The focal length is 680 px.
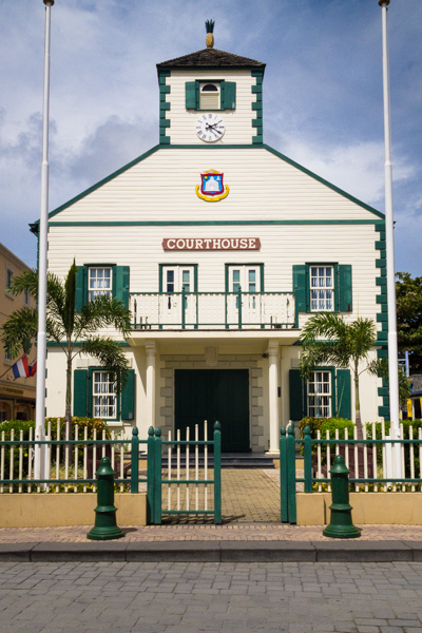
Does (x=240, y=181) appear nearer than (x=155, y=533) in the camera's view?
No

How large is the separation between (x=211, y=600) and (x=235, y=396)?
13.2 metres

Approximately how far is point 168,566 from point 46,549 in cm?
132

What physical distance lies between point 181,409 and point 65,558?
38.2 feet

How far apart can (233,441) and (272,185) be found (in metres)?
7.18

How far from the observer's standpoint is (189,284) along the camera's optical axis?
737 inches

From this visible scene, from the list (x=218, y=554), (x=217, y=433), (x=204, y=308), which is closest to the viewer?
(x=218, y=554)

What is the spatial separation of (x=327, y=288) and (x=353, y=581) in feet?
42.5

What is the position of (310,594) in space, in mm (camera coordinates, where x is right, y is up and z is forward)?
(849, -2366, 5828)

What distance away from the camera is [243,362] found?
18.9 metres

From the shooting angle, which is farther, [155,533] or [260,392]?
[260,392]

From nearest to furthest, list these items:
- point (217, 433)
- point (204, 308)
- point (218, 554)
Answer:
point (218, 554), point (217, 433), point (204, 308)

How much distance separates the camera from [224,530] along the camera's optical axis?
8.28 m

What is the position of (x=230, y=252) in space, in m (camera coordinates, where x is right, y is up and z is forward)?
(0.54, 1.76, 18.83)

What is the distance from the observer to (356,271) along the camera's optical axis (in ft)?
61.5

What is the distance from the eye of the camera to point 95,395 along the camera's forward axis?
723 inches

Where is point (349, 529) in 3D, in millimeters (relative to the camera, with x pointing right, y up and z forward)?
(1577, -2417, 7785)

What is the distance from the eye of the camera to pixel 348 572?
6656 mm

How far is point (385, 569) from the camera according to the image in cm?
677

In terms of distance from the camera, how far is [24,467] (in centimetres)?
932

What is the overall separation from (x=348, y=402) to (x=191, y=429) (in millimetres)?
4370

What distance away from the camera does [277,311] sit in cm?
1789

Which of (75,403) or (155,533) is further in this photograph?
(75,403)
